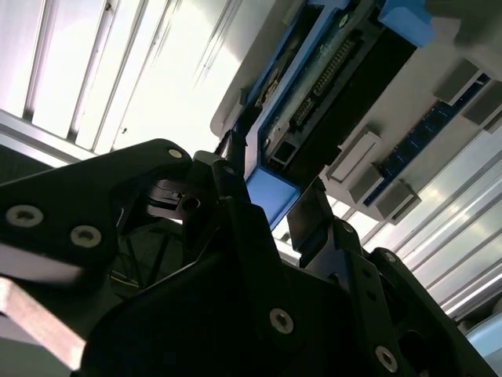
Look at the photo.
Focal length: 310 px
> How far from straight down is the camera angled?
31 deg
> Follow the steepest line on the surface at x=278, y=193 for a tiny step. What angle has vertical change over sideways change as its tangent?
4 deg
